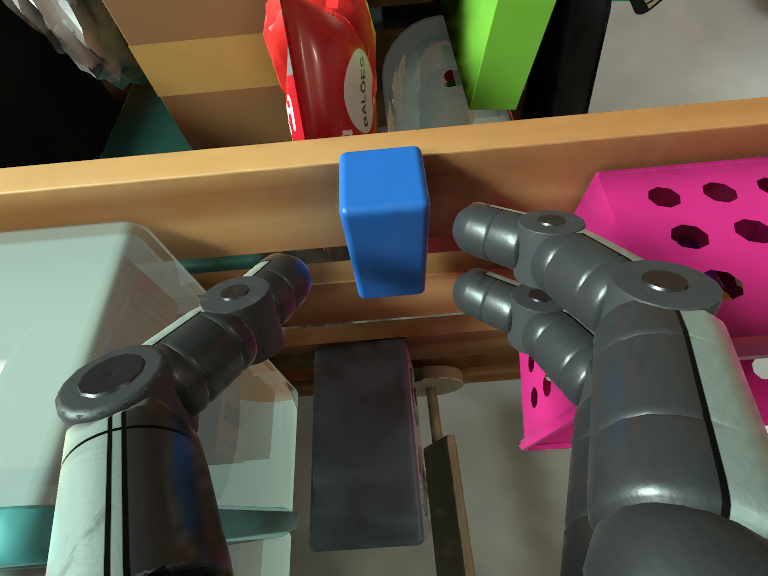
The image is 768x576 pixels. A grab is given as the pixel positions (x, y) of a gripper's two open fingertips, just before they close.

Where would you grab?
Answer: [[322, 219], [448, 209]]

